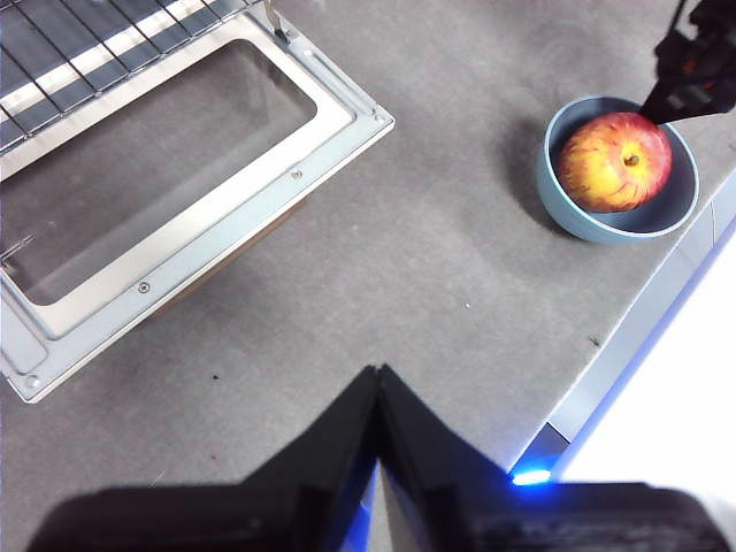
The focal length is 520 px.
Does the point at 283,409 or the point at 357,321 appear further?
the point at 357,321

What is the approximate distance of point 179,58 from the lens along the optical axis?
1.231ft

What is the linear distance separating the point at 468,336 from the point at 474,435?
0.069m

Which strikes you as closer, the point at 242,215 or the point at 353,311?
the point at 242,215

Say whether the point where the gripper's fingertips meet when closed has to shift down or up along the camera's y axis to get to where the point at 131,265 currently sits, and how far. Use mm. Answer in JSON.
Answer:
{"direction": "up", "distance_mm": 37}

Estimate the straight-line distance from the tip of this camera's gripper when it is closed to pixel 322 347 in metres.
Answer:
0.243

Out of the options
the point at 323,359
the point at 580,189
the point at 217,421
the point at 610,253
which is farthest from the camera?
the point at 610,253

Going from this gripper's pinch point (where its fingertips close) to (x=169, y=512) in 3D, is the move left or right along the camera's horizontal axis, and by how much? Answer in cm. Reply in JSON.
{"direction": "left", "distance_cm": 2.2}

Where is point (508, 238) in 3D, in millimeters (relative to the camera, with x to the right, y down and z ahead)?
(105, -30, 413)

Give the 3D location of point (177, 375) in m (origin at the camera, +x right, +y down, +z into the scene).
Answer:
(-0.130, 0.065, 0.343)

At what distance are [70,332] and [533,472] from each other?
0.995 feet

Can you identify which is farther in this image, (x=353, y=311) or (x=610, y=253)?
(x=610, y=253)

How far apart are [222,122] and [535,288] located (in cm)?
27.6

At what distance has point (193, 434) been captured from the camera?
13.08 inches

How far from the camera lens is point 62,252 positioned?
360 millimetres

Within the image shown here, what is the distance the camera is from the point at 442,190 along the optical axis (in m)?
0.419

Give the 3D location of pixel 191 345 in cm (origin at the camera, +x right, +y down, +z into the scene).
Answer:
(-12.4, 4.6, 35.1)

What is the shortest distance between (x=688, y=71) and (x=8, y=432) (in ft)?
1.600

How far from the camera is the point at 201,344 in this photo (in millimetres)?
352

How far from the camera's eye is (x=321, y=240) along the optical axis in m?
0.390

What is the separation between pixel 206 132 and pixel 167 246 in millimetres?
124

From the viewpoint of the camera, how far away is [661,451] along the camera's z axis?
37.5cm

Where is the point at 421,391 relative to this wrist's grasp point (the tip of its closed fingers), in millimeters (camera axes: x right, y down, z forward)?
(30, 50, 239)

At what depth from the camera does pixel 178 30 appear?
0.384 meters

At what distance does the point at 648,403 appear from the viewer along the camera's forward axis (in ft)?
1.265

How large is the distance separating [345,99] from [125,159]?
16.9 centimetres

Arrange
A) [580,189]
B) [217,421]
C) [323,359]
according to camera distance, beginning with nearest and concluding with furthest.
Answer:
[217,421]
[323,359]
[580,189]
